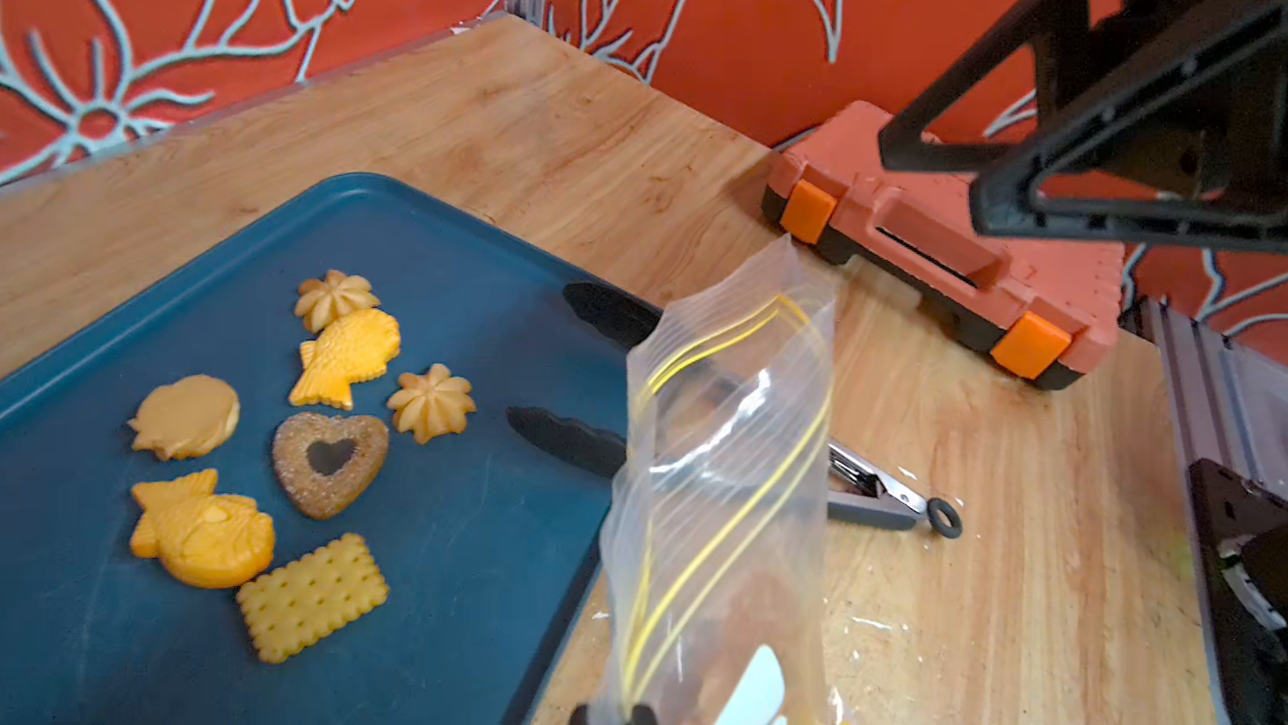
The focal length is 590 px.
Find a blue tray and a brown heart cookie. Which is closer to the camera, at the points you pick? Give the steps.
Blue tray: pixel (23, 697), depth ≈ 20.3 cm
Brown heart cookie: pixel (327, 452), depth ≈ 27.0 cm
Compare the depths: 20.3 < 27.0
Answer: blue tray
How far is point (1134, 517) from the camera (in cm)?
38.1
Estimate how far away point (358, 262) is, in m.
0.365
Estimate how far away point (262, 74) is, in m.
0.482
